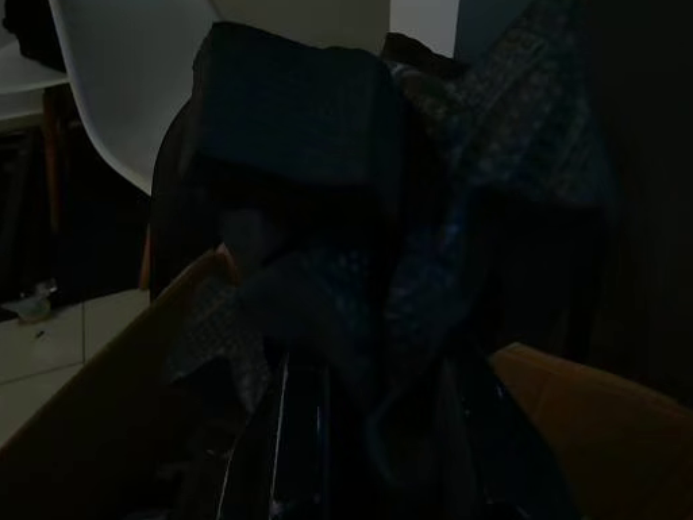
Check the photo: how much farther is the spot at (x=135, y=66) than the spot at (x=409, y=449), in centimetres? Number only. 89.6
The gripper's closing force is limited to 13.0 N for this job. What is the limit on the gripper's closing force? The closing force is limited to 13.0 N.
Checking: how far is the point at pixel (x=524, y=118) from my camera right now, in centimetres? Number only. 8.5
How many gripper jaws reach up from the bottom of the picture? Two jaws
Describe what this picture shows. It is a very dim view past a dark gripper toward crumpled, dark cloth-like material above what looks like an open cardboard box, with furniture and floor behind.
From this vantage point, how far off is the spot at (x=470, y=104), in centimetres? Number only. 9.2
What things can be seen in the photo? A white chair, a tiled floor, brown cardboard-like flaps, some dark cloth-like material and the dark gripper are in view.
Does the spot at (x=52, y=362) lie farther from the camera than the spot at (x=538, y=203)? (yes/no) Yes
